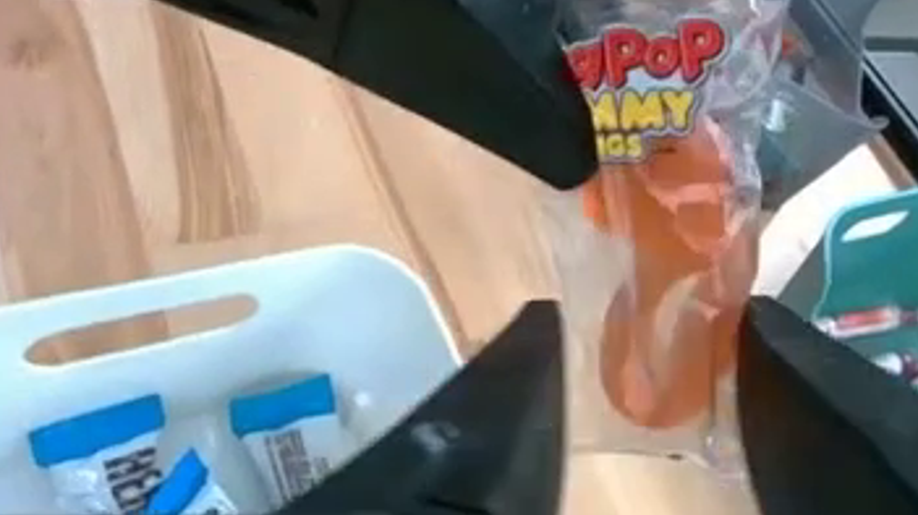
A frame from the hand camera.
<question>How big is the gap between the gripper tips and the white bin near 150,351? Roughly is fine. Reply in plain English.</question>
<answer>The straight-line distance between the gripper tips and the white bin near 150,351 is 179 mm.</answer>
